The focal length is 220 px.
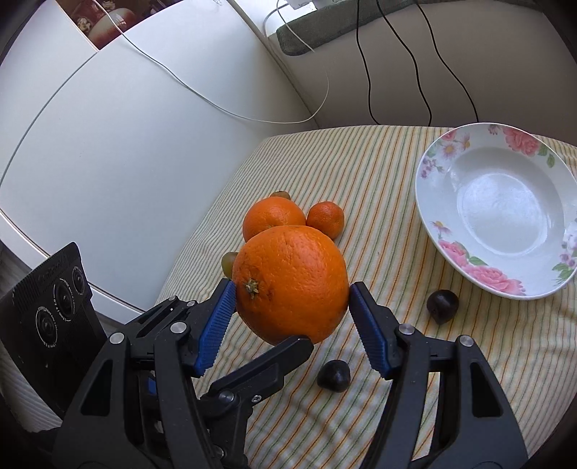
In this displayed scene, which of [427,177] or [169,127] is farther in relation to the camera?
[169,127]

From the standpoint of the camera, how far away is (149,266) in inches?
13.39

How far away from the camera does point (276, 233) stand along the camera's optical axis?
114mm

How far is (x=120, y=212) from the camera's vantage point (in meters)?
0.286

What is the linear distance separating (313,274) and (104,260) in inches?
14.55

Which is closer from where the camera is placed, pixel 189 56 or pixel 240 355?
pixel 240 355

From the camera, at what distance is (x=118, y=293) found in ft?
0.978

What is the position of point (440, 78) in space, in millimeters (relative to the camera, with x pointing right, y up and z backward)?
(263, 260, -252)

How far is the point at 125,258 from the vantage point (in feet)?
0.995

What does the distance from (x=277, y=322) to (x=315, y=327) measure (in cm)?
1.8

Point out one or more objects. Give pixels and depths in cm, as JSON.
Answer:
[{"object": "large orange", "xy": [292, 285], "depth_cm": 9.8}, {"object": "white appliance", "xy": [126, 144], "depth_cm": 27.0}, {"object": "flowered white plate", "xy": [433, 188], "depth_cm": 15.6}]

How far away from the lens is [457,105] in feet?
0.902

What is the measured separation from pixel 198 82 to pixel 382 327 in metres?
0.453

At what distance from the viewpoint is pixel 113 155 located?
10.16 inches

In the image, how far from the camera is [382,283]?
0.164 m

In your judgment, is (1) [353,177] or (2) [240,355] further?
(1) [353,177]

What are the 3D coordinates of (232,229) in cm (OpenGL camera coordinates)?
(-8.6, -0.2, -32.1)

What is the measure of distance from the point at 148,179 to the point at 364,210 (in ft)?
1.097
